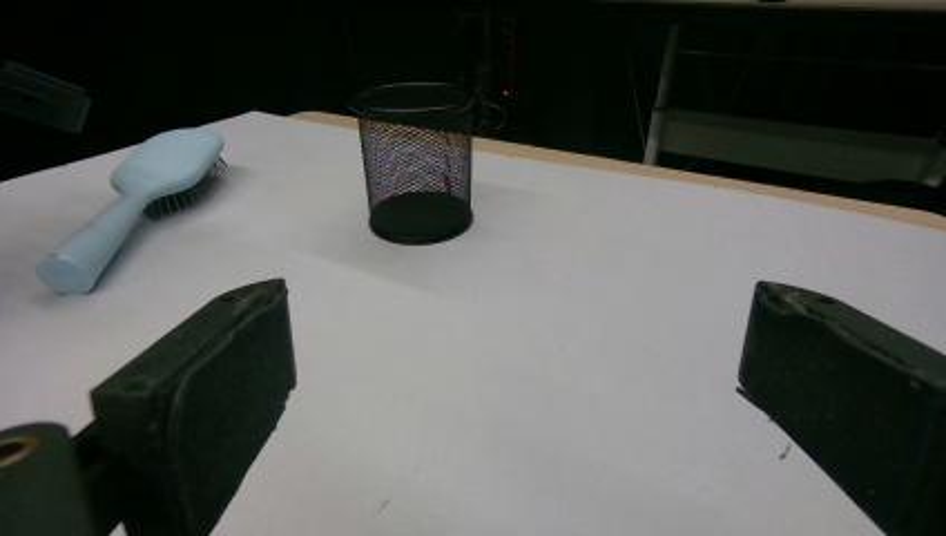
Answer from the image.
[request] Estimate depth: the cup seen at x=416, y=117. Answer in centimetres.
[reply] 31
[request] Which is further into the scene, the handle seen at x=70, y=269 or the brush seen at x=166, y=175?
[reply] brush
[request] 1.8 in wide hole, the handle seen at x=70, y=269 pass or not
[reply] yes
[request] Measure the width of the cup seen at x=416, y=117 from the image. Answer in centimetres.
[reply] 7
